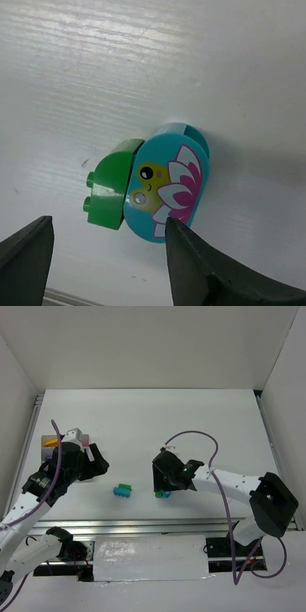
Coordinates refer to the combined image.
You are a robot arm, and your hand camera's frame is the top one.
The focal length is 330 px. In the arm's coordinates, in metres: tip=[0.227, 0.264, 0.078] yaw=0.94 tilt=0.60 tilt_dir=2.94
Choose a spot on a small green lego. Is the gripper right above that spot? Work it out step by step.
Small green lego: at (113, 186)
Going straight down, the gripper lands at: (127, 199)
Gap right in the picture ≈ -0.008 m
Gap up in the picture ≈ 0.006 m
Picture right, in the arm's axes = (cos(yaw), sin(yaw)) = (cos(0.94), sin(0.94)) = (0.590, 0.808)
Picture up, in the arm's axes = (-sin(yaw), cos(yaw)) = (-0.808, 0.590)
Move = gap right · picture right + gap up · picture up = -0.008 · (0.590, 0.808) + 0.006 · (-0.808, 0.590) = (-0.010, -0.003) m
Goal = tip + move = (0.227, 0.264) + (-0.010, -0.003) = (0.217, 0.261) m
Length of the move = √((-0.010)² + (-0.003)²) = 0.010 m
Lined up (within 0.02 m)? 0.010 < 0.02, so yes
